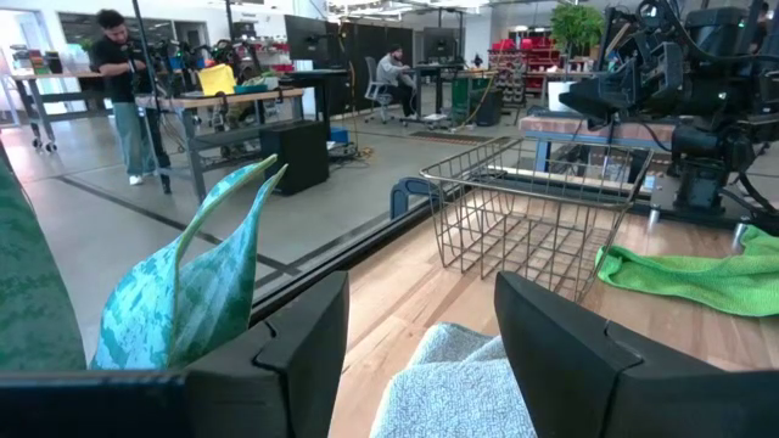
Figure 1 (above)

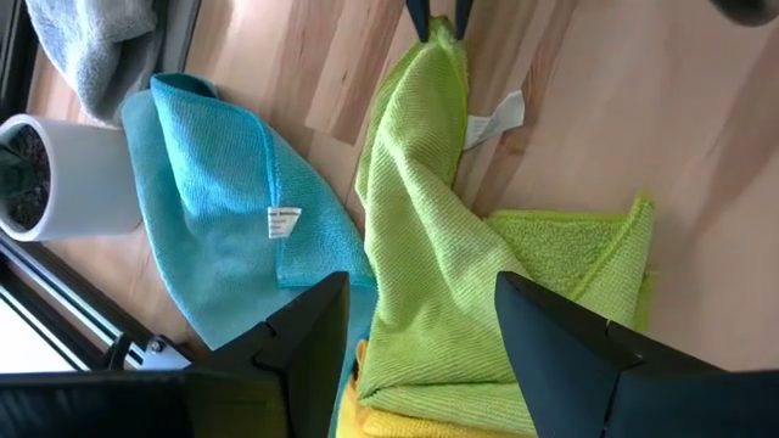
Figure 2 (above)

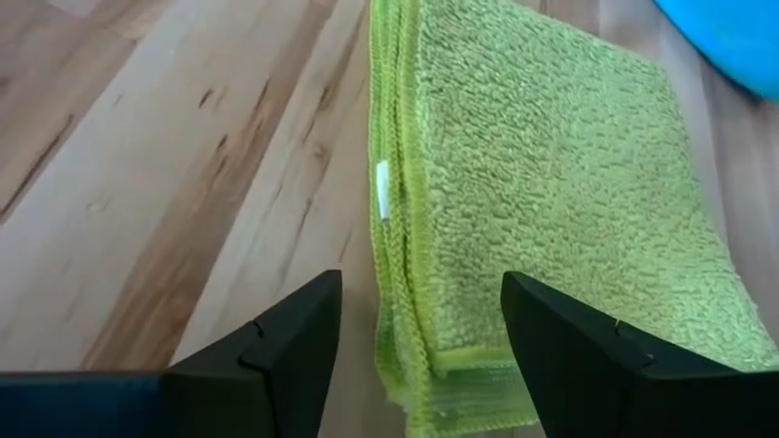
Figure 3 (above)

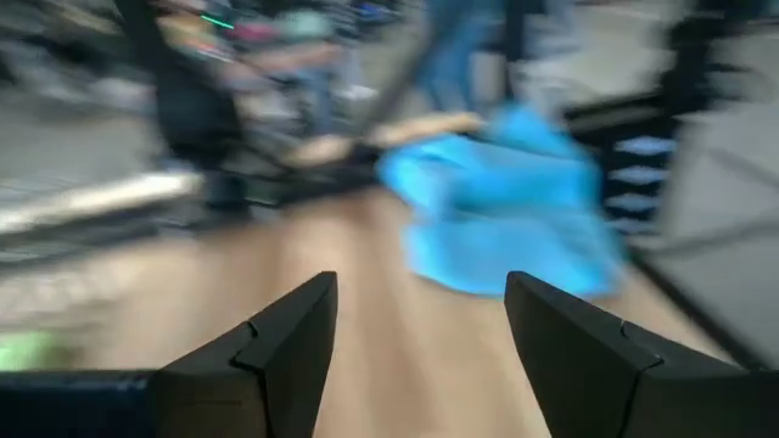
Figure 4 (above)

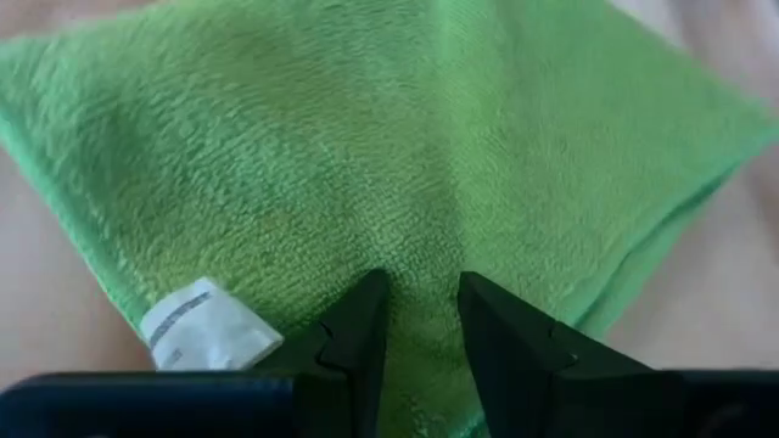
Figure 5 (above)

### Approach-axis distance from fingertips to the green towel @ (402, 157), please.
Roughly 2.7 cm.

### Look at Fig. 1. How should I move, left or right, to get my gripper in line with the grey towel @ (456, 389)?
Pretty sure it's right.

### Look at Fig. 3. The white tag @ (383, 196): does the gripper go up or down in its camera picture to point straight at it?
Should be up.

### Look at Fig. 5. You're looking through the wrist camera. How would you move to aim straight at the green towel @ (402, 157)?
You'd go 0.7 cm left and 3.2 cm up.

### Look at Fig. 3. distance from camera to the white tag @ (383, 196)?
Around 12.2 cm.

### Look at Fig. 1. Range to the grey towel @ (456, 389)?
About 24.3 cm from the camera.

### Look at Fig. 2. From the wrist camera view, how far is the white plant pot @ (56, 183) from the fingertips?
Around 29.2 cm, I'd say.

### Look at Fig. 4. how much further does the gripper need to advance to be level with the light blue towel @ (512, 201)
The light blue towel @ (512, 201) is 26.6 cm ahead.

